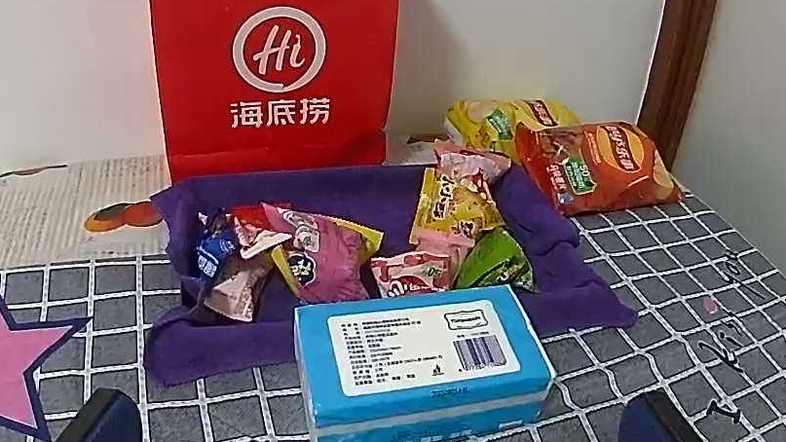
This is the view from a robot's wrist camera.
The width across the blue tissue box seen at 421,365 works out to 99 millimeters.
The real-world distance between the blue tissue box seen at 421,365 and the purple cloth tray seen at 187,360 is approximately 167 millimeters.
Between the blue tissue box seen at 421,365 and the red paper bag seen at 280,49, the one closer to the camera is the blue tissue box.
